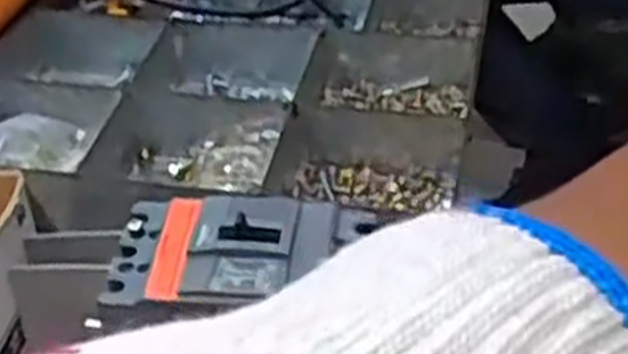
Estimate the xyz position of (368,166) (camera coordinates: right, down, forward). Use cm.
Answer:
(3.3, -0.6, 64.4)

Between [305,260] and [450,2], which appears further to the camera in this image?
[450,2]

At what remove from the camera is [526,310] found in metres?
0.182

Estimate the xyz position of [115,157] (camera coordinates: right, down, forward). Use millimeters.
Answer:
(-124, -12, 669)

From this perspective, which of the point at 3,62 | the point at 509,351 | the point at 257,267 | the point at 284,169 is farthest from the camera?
the point at 3,62

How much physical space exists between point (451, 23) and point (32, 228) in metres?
0.362

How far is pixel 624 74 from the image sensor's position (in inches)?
54.69

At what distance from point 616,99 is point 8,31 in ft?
3.137

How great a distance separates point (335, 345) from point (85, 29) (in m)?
0.601

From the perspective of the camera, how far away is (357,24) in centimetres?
80.7

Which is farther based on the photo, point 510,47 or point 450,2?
point 510,47

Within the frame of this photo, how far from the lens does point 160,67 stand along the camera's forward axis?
2.434 feet

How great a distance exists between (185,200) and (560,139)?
1.084 meters

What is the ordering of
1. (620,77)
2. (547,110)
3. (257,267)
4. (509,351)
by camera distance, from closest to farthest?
(509,351) → (257,267) → (620,77) → (547,110)

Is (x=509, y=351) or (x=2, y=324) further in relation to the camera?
(x=2, y=324)

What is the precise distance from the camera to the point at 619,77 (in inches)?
55.07

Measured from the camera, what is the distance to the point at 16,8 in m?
0.725

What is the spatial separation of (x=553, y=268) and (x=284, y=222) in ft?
1.080

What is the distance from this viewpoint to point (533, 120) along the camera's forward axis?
1532mm

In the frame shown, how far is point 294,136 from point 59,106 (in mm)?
152

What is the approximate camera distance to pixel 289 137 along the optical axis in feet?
2.116

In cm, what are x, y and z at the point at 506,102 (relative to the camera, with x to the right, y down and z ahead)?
(26.9, -10.4, 151.0)

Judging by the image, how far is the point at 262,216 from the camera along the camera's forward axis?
520mm
